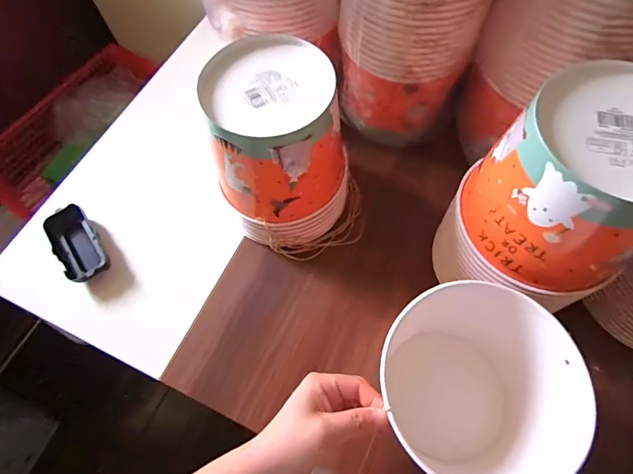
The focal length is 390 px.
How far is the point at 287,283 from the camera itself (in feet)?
1.631

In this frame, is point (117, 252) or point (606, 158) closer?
point (606, 158)

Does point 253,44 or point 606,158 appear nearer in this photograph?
point 606,158

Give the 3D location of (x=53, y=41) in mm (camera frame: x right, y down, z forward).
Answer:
(-669, -499, 1006)

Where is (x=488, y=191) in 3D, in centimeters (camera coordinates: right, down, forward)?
(15.2, -4.0, 35.0)

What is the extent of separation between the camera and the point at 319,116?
36.0cm

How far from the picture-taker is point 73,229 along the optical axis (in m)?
0.527

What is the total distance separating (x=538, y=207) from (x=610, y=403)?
12.76 inches

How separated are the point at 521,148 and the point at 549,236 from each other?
7.3 centimetres

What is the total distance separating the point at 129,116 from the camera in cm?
63.4

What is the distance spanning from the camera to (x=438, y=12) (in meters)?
0.385

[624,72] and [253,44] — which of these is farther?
[253,44]

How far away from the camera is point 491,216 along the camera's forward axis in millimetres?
354

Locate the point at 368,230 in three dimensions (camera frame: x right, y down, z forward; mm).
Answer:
(69, -8, 524)

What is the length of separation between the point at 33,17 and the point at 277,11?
832 millimetres

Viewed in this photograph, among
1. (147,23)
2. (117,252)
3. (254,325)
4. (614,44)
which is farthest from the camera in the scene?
(147,23)

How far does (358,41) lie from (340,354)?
1.165ft

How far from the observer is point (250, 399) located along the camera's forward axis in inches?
17.43

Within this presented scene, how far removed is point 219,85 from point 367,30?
0.548ft

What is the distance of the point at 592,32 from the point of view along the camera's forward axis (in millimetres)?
349

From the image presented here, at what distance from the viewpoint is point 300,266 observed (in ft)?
1.665

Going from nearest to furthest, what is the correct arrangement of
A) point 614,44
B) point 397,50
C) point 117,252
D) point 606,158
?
point 606,158
point 614,44
point 397,50
point 117,252
